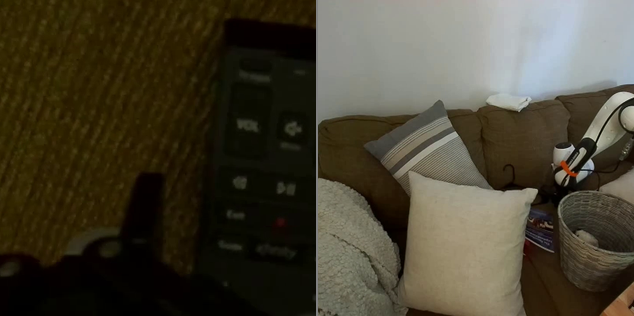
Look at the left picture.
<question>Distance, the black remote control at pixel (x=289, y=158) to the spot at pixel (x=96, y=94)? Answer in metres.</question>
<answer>Approximately 0.064 metres</answer>
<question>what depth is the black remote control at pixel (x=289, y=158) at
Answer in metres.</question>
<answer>Approximately 0.152 metres</answer>
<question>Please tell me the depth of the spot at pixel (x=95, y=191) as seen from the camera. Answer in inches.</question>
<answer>Approximately 7.2 inches</answer>
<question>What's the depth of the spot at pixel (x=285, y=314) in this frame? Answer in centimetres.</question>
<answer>Approximately 15.8 centimetres</answer>
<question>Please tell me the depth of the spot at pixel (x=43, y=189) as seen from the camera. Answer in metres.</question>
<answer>Approximately 0.188 metres</answer>
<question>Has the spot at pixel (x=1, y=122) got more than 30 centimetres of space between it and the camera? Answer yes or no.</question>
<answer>No</answer>
